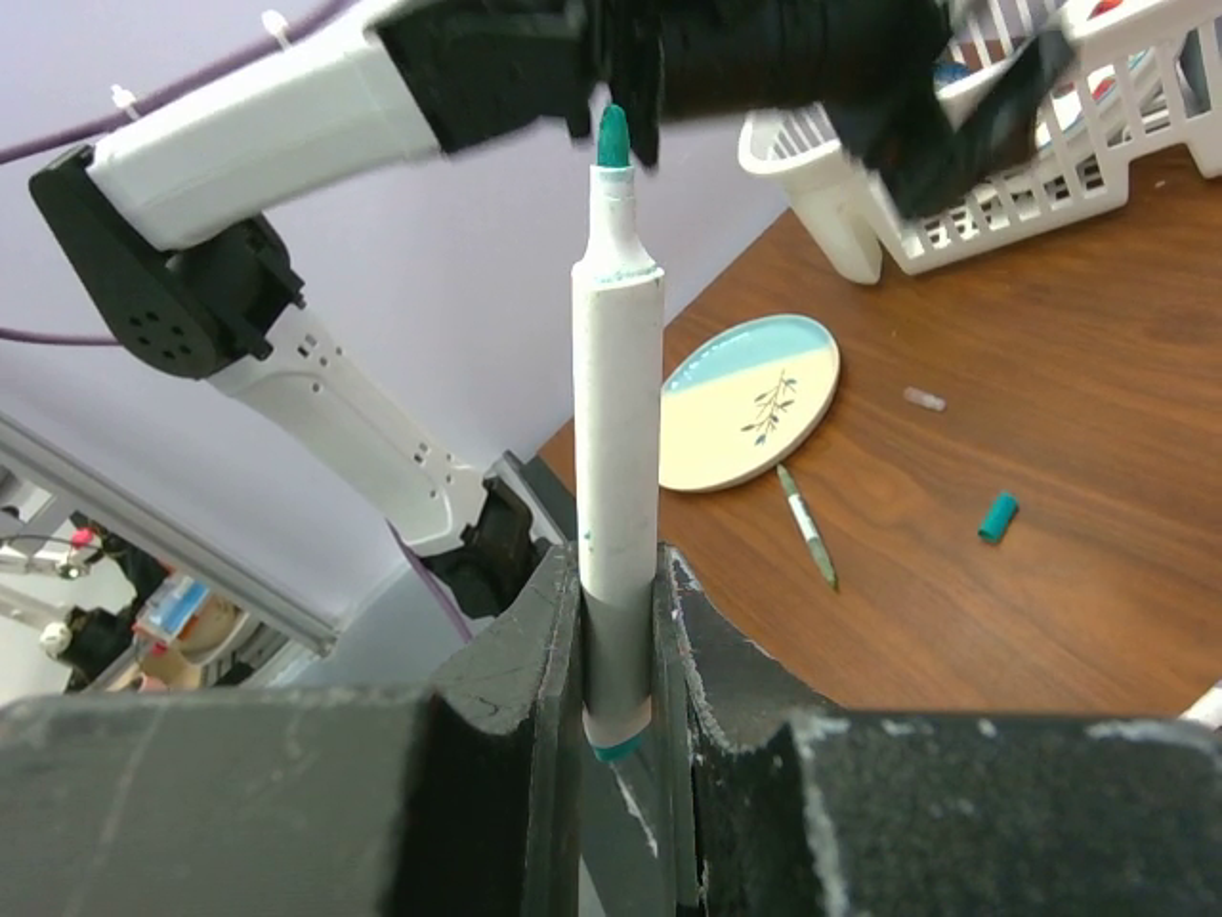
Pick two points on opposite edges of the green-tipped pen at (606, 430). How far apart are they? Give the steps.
Actual size ≈ 1.2 cm
Endpoints: (575, 430), (659, 430)
Apparent size = 659 − 575 = 84 px
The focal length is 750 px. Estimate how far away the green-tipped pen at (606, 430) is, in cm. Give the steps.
Depth = focal length × actual size ÷ apparent size = 750 × 1.2 ÷ 84 = 10.7 cm
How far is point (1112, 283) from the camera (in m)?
0.528
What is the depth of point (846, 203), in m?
0.607
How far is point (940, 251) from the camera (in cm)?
61.9
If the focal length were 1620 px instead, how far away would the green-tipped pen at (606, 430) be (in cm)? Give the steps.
Depth = focal length × actual size ÷ apparent size = 1620 × 1.2 ÷ 84 = 23.1 cm
